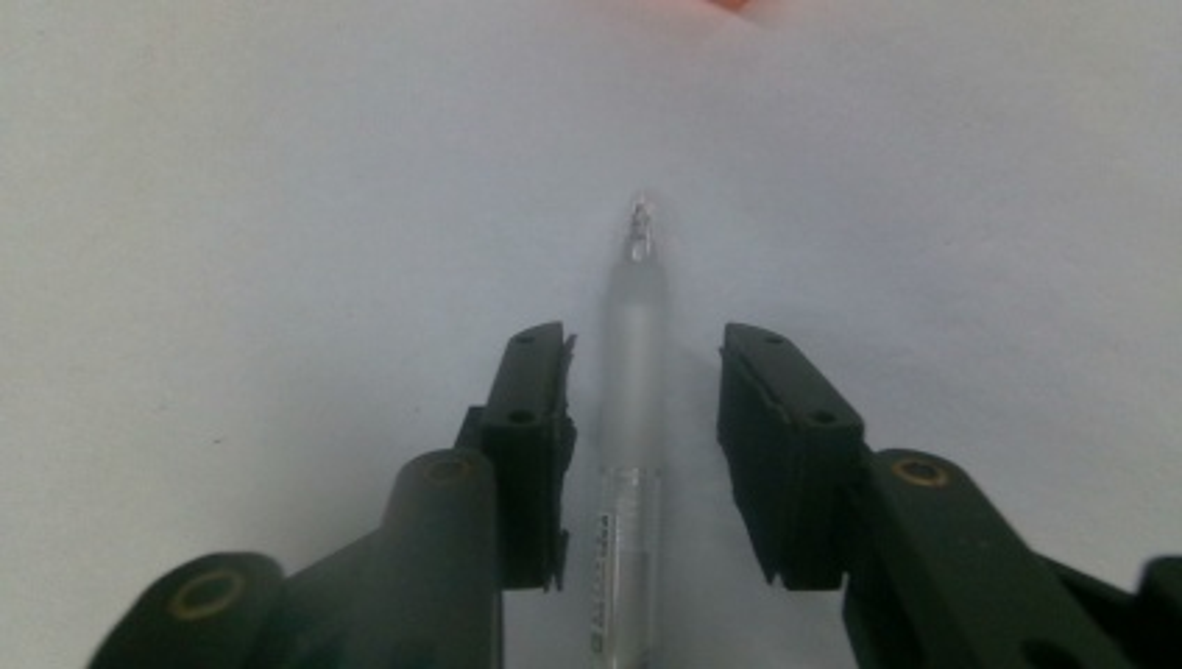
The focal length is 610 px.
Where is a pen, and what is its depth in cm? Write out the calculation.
Position in the image: (634, 419)
Edges: (600, 431), (662, 433)
Size in the image = sqrt((662 - 600)^2 + (433 - 431)^2) = 62 px
Actual size ≈ 1.2 cm
Distance from the camera = focal length * actual size / size in the image = 610 * 1.2 / 62 = 11.8 cm
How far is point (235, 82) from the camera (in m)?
0.14
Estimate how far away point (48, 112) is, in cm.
14.1
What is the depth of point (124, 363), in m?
0.13
